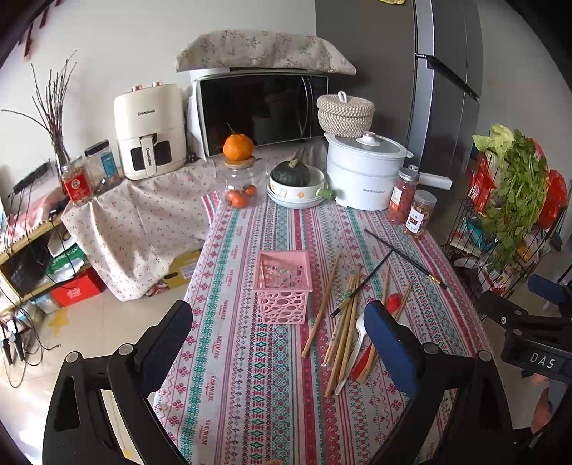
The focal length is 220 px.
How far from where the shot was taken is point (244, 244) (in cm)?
49.3

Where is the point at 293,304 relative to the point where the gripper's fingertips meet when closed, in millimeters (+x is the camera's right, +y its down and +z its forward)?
(20, 56, 176)

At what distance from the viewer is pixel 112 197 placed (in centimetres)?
53.8

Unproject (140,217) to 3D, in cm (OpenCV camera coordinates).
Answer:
(-46.3, -8.0, 62.5)

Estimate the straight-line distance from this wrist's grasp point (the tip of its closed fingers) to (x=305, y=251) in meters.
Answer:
0.21

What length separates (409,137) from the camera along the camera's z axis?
629 mm

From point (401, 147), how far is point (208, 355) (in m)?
0.69

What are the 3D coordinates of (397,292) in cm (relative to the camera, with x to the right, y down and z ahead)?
(23.3, 10.1, 38.2)

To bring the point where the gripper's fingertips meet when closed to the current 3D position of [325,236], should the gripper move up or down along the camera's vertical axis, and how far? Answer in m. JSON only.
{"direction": "up", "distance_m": 0.046}

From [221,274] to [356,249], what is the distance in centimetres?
30.0

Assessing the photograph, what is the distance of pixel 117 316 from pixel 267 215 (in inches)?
27.95

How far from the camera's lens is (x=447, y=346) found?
0.27 meters

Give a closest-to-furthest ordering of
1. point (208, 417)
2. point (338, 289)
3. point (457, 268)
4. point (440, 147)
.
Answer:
point (208, 417), point (338, 289), point (457, 268), point (440, 147)

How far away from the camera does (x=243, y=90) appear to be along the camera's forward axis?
53.2 cm

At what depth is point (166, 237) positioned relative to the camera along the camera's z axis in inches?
28.26

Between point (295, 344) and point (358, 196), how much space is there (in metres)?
0.41

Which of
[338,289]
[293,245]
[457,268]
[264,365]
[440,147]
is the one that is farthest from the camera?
[440,147]

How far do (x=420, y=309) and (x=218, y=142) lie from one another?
677 mm

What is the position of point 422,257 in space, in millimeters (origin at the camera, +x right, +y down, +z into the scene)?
(344, 38, 450)

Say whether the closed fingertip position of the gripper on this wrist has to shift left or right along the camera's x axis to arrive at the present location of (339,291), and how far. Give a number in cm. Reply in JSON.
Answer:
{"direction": "right", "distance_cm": 11.3}

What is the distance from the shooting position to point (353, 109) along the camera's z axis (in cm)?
47.5

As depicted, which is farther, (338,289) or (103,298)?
(103,298)

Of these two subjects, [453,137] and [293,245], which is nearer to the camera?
[293,245]

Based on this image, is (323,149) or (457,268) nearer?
(457,268)

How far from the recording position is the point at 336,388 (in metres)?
0.26

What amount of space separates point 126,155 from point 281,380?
2.363 ft

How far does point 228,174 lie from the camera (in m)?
0.57
